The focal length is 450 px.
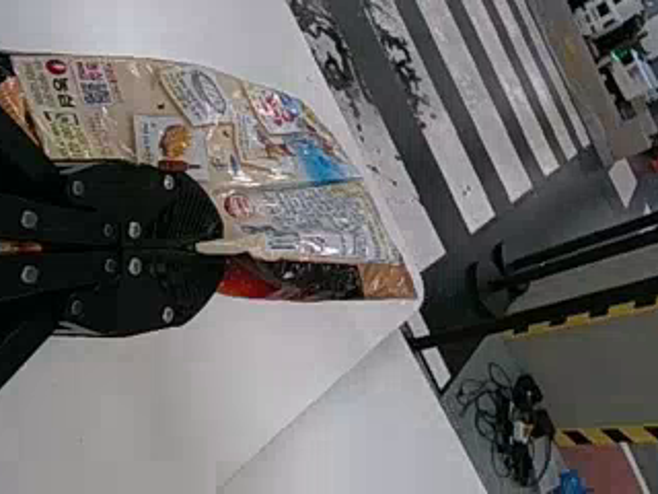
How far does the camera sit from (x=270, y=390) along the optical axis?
394 millimetres

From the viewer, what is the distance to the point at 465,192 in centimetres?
248.0

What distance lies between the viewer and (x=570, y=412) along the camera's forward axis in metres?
2.152

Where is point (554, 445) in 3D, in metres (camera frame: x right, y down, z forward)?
(1.172, 1.035, 2.233)

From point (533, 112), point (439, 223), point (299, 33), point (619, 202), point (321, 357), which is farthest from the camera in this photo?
point (619, 202)

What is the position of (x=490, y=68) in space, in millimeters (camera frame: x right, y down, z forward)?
(1285, -1418, 3449)

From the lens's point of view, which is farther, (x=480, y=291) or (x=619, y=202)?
(x=619, y=202)

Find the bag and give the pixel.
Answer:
(301,221)

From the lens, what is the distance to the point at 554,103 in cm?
459.8

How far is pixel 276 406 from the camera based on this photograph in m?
0.394

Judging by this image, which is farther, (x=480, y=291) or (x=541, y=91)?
(x=541, y=91)

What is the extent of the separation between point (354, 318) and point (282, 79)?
28.9cm

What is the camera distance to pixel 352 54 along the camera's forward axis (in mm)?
2106

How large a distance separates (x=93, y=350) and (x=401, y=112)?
7.071ft

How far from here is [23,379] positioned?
28.4 centimetres

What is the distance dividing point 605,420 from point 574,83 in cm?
495.3

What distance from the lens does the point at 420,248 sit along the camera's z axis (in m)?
2.004

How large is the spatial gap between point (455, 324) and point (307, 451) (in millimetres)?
1677
